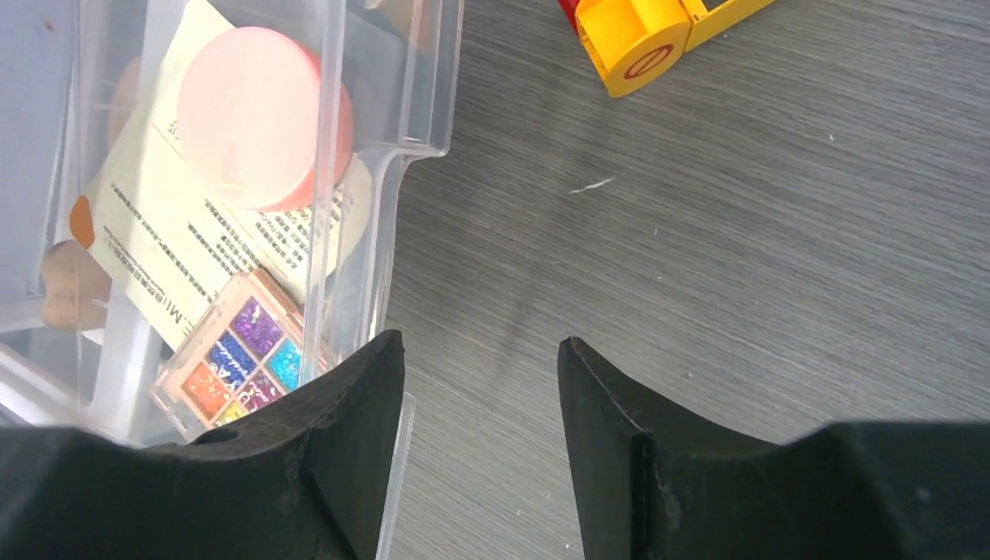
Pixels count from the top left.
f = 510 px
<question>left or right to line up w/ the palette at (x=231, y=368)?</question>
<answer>left</answer>
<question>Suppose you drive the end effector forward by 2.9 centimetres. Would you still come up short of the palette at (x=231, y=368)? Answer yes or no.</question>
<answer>no</answer>
